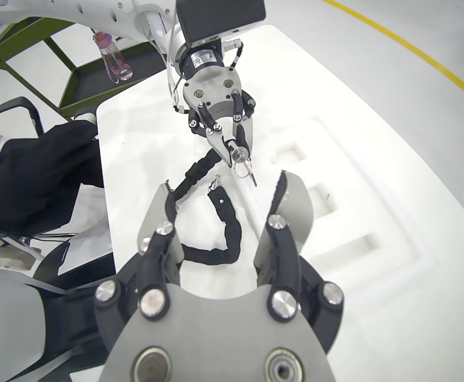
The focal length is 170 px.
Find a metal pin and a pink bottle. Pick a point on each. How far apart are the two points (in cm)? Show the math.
Metal pin: at (217, 181), depth ≈ 34.3 cm
Pink bottle: at (111, 57), depth ≈ 76.2 cm
Gap across the image ≈ 78.7 cm
Depth gap = 76.2 - 34.3 = 41.9 cm
Straight-line distance = sqrt(gap across the image^2 + depth gap^2) = sqrt(78.7^2 + 41.9^2) = 89.2 cm
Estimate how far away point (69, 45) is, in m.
1.977
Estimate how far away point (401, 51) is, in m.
1.141
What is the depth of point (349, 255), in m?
0.237
